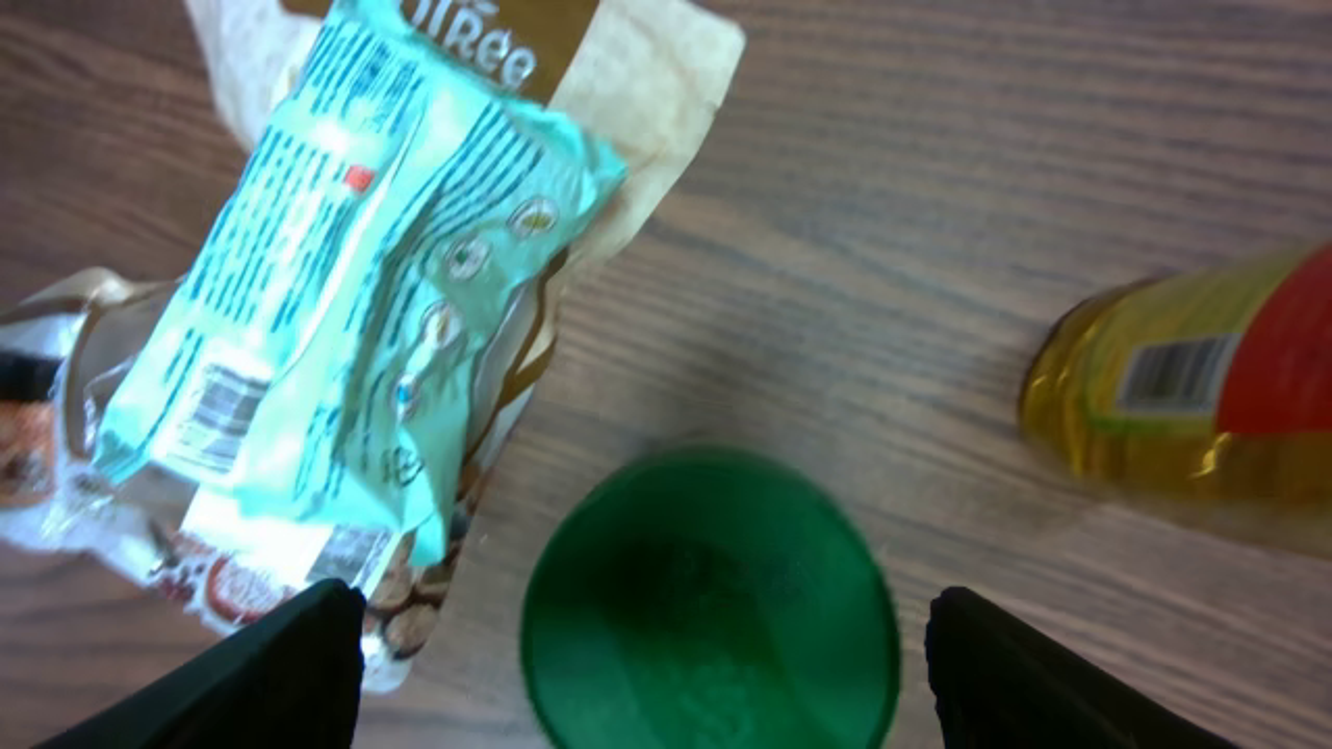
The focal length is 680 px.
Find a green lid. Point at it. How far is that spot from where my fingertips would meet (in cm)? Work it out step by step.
Where the fingertips would meet: pixel (658, 619), depth ≈ 9.5 cm
Green lid: pixel (710, 625), depth ≈ 11.2 cm
Ahead = object depth - fingertip depth = 11.2 - 9.5 = 1.7 cm
Right of the fingertips ≈ 0.9 cm
Down from the fingertips ≈ 0.7 cm
Straight-line distance = sqrt(ahead^2 + right^2 + down^2) = sqrt(1.7^2 + 0.9^2 + 0.7^2) = 2.0 cm
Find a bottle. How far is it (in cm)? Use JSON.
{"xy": [1176, 388], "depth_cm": 12.8}
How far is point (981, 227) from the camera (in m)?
0.195
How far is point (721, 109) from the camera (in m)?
0.204
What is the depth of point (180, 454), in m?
0.142
